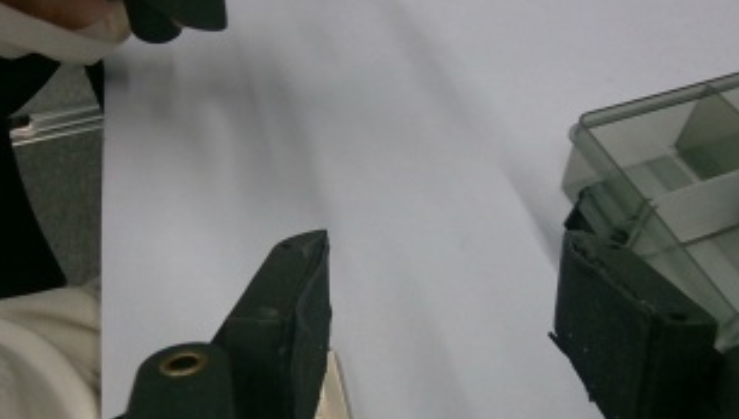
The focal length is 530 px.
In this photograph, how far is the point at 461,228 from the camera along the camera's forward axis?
0.752 feet

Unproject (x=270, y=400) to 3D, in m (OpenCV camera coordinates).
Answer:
(-0.014, 0.027, 0.073)

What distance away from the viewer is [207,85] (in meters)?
0.305

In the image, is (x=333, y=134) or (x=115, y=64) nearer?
(x=333, y=134)

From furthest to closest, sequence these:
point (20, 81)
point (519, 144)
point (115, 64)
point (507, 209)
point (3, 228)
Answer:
point (3, 228) → point (115, 64) → point (20, 81) → point (519, 144) → point (507, 209)

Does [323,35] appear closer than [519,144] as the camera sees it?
No

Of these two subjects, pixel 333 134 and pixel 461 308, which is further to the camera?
pixel 333 134

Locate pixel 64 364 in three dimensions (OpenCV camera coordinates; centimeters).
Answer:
(-14.8, 7.6, 25.9)

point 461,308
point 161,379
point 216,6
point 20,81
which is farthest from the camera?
point 20,81

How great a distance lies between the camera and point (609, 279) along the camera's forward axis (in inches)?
3.15

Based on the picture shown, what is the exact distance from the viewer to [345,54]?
31.5 cm

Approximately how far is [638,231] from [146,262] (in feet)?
0.649

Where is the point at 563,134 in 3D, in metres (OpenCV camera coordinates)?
(0.098, -0.038, 0.262)

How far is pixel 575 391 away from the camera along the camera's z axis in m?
0.181

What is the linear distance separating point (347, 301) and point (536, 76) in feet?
0.561

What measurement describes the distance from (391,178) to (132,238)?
120 millimetres

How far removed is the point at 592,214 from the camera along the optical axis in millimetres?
198

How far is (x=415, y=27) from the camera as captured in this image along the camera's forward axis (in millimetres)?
327

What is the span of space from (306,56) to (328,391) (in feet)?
0.663

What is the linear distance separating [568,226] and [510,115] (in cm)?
8.0

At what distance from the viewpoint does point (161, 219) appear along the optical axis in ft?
0.805

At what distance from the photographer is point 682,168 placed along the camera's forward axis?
241mm

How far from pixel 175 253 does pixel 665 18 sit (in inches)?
12.24
